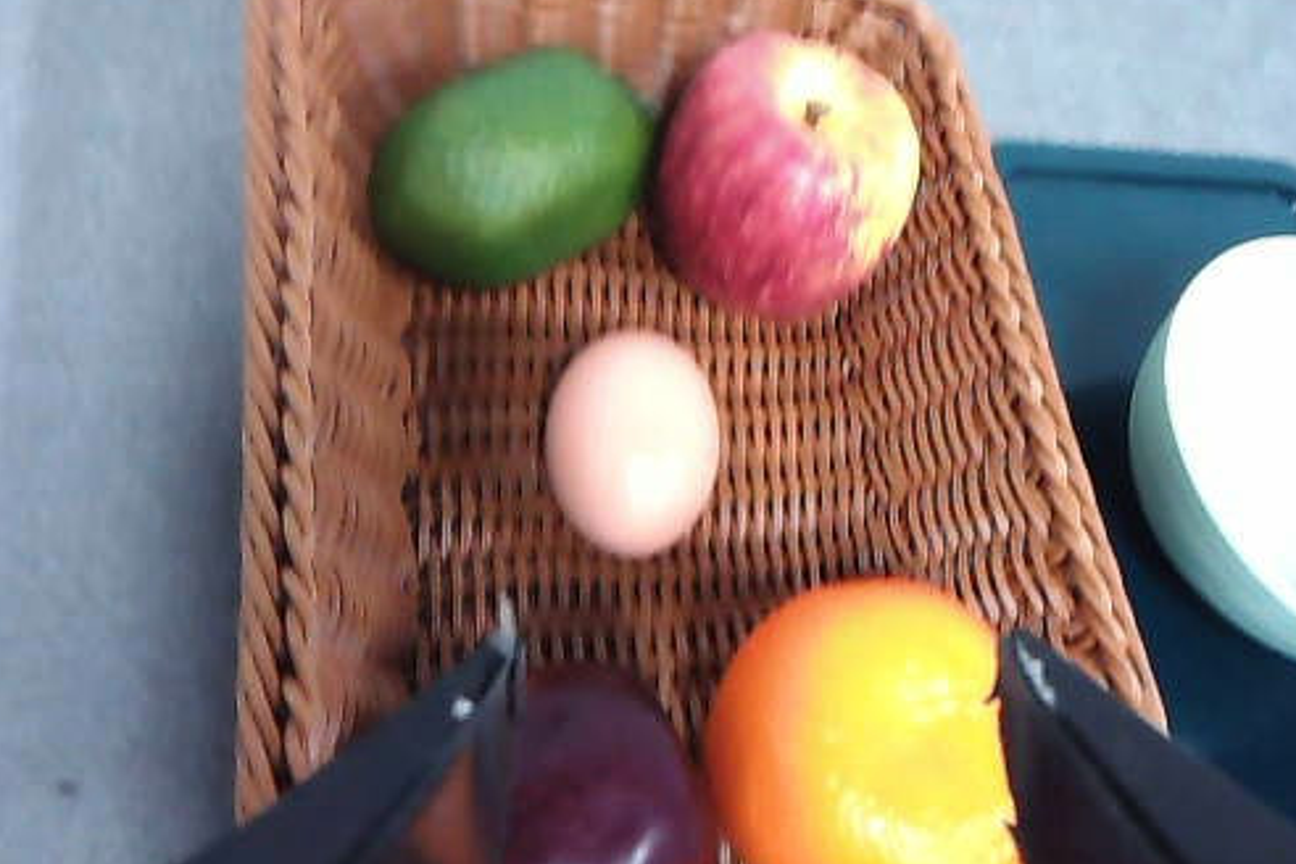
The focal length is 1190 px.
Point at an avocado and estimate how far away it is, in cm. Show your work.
Pixel: (512, 167)
Opposite edges: (379, 235), (640, 104)
Size in the image = √((640 − 379)² + (235 − 104)²) = 292 px
Real size ≈ 7.6 cm
Depth = focal length × real size / size in the image = 1190 × 7.6 / 292 = 31.0 cm
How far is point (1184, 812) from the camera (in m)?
0.09
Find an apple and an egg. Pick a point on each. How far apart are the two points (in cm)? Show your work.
Apple: at (786, 180), depth ≈ 30.5 cm
Egg: at (636, 422), depth ≈ 29.1 cm
Difference in the image plane ≈ 7.2 cm
Depth difference = 30.5 − 29.1 = 1.4 cm
Distance = √(difference in the image plane² + depth difference²) = √(7.2² + 1.4²) = 7.3 cm
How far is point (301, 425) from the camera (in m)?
0.25
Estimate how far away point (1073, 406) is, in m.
0.40
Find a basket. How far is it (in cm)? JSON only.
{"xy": [899, 438], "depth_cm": 34.6}
